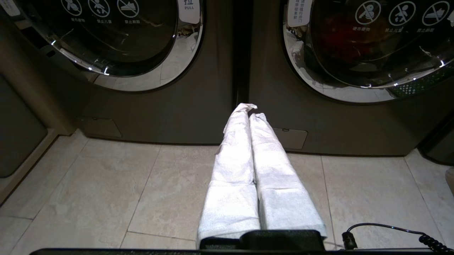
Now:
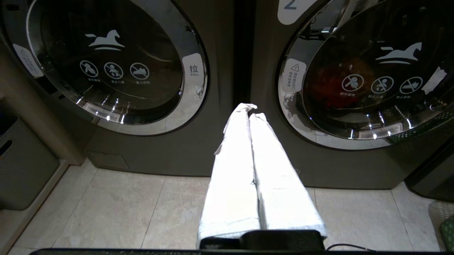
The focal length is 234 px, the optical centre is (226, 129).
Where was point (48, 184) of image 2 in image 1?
[34, 152]
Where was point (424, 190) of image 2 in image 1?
[439, 156]
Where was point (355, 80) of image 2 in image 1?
[371, 9]
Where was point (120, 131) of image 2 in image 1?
[108, 86]
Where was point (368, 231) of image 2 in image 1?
[381, 197]
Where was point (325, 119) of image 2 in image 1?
[335, 64]
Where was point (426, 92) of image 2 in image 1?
[452, 24]
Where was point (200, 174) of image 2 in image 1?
[198, 141]
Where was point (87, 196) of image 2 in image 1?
[76, 165]
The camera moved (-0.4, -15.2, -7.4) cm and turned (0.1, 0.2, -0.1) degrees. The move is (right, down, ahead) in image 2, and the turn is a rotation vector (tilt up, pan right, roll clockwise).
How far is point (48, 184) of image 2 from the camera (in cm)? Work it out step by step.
Match in image 1: (34, 152)
Lens distortion: small
Corrected for the turn = (34, 152) rotated by (-0.1, -0.2, 0.1) degrees = (33, 152)
Parallax in y = 152 - 184 = -32 px
Pixels from centre = 152 - 129 = 23 px
Depth = (focal length * move down - pixels from centre * move ahead) / parallax = (234 * (-15.2) - 23 * (-7.4)) / (-32) = (-3556.8 - (-170.2)) / (-32) = -3386.6 / (-32) = 105.8 cm
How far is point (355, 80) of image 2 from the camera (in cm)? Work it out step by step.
Match in image 1: (371, 9)
Lens distortion: small
Corrected for the turn = (371, 9) rotated by (-0.1, -0.2, 0.1) degrees = (370, 10)
Parallax in y = 10 - 80 = -70 px
Pixels from centre = 10 - 129 = -119 px
Depth = (focal length * move down - pixels from centre * move ahead) / parallax = (234 * (-15.2) - (-119) * (-7.4)) / (-70) = (-3556.8 - 880.6) / (-70) = -4437.4 / (-70) = 63.4 cm
